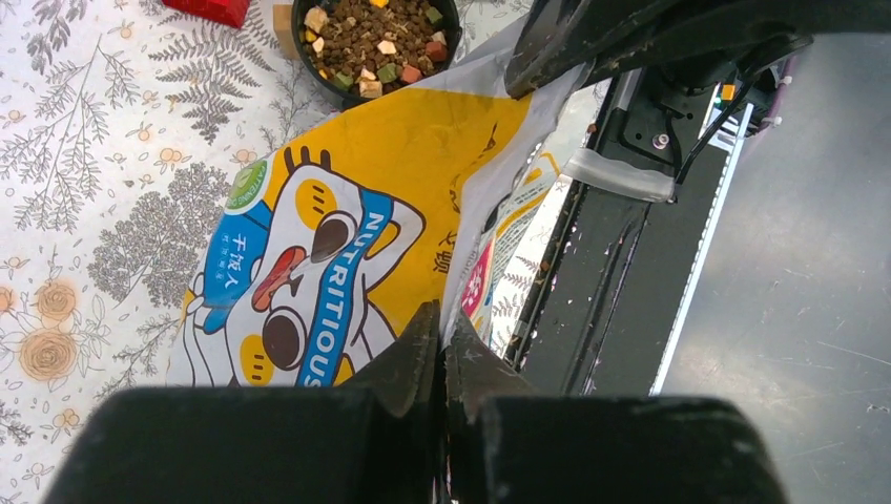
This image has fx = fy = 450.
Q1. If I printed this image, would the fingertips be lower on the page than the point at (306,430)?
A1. No.

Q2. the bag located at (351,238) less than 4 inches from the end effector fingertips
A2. Yes.

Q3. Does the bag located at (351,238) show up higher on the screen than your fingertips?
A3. Yes.

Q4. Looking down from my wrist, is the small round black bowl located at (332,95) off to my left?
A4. Yes.

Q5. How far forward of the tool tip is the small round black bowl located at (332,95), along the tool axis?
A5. 0.244 metres.

